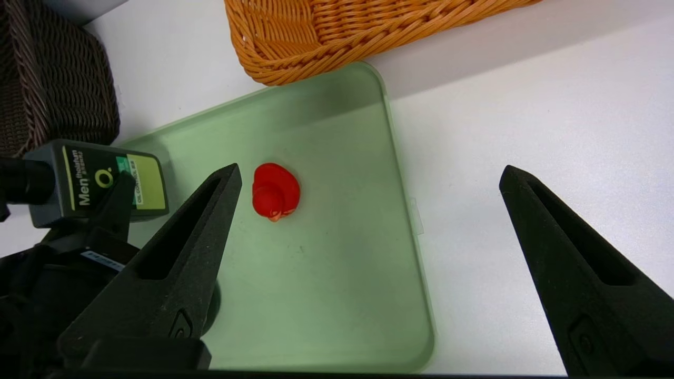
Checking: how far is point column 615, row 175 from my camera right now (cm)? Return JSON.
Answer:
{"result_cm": 24.0}
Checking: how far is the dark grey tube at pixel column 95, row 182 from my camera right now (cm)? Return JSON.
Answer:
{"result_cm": 27.6}
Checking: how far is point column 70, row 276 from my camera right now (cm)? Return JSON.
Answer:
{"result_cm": 23.5}
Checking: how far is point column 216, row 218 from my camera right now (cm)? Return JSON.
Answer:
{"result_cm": 9.6}
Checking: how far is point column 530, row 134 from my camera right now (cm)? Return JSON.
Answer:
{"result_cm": 25.9}
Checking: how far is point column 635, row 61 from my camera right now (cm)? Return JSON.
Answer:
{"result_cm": 23.7}
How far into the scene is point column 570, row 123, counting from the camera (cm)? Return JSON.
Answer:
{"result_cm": 25.0}
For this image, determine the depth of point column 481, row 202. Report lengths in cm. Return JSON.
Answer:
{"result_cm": 27.1}
